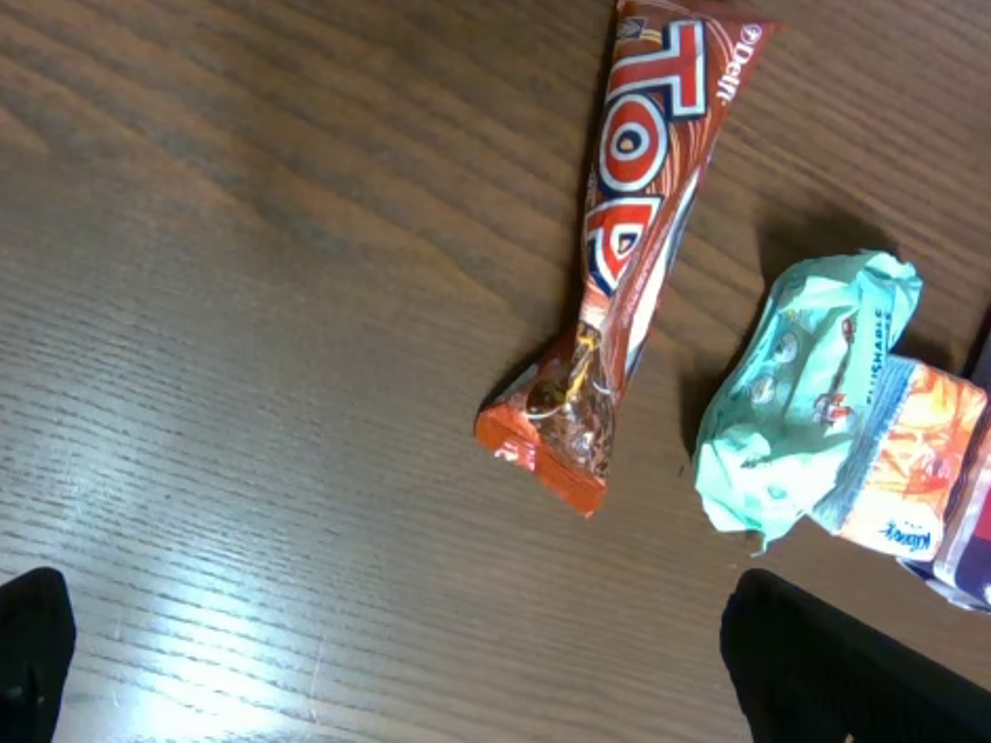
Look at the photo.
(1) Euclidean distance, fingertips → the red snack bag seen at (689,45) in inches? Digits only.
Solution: 7.7
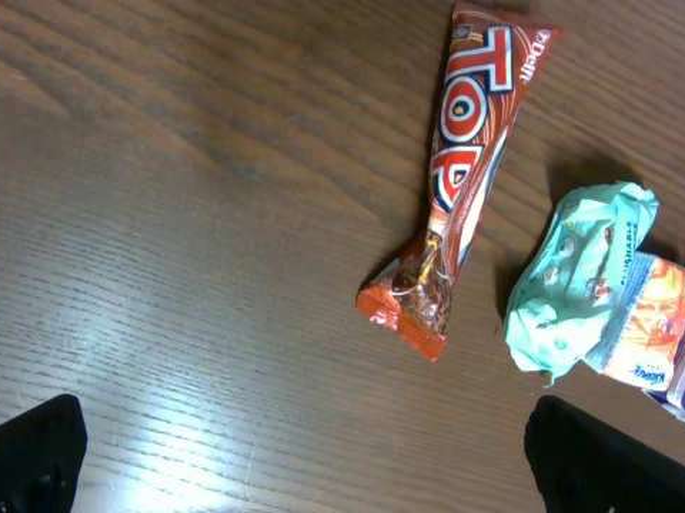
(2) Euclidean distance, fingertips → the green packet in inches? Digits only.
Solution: 7.9
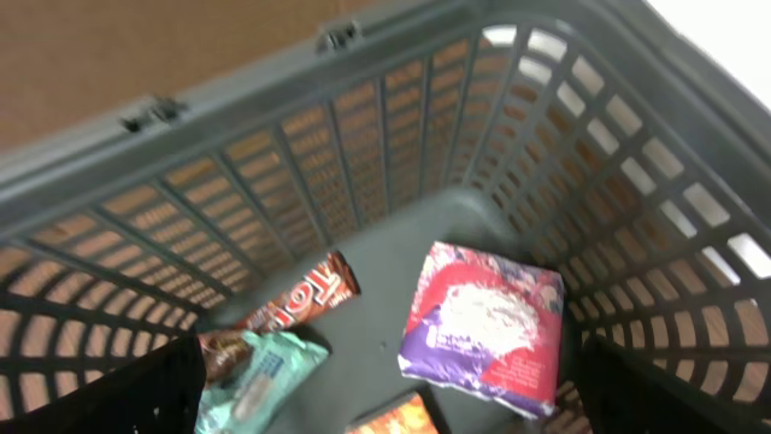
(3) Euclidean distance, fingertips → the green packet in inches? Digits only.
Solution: 11.9
